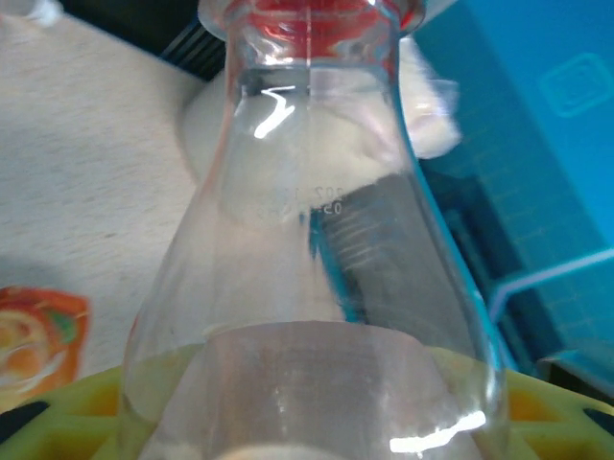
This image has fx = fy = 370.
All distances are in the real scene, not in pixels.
Operator: I'd like to know the distance between the spot at (172, 13) and the spot at (78, 271).
Robot: About 38.4 cm apart.
Operator: Compute the depth of the spot at (172, 175) in camera coordinates.
Robot: I'd estimate 46.1 cm.
Operator: does the spot at (497, 217) sit closer to the lens than the spot at (78, 271) does
(yes/no)
Robot: No
Operator: Compare the depth of the spot at (59, 206) and the spot at (526, 197); which is closer to the camera?
Robot: Should be the spot at (59, 206).
Operator: How far into the scene is the spot at (547, 204), counting from the camera?
Robot: Maybe 56.9 cm.
Operator: If I'm looking through this camera, how far away is the spot at (172, 13)?
Robot: Its depth is about 50.7 cm.
